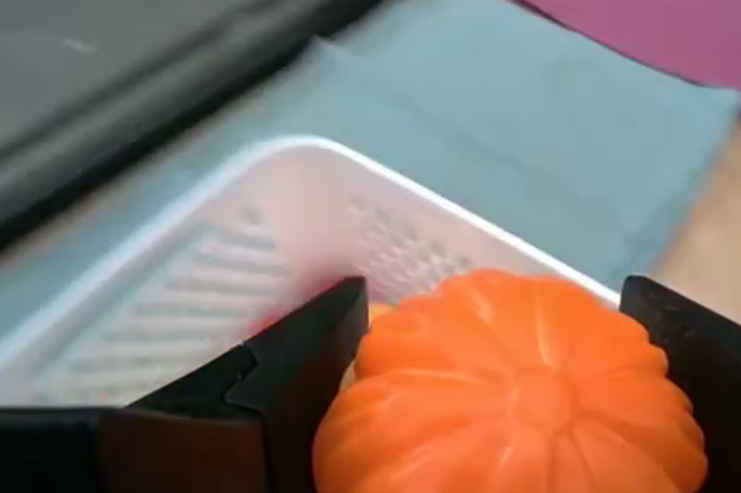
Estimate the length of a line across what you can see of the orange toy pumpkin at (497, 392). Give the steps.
Real span ≈ 4.5 cm
Opposite edges: (340, 392), (683, 392)
Span in pixels = 683 - 340 = 343 px
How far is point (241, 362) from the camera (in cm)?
7.0
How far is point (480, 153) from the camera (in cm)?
29.6
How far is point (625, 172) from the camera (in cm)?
28.7
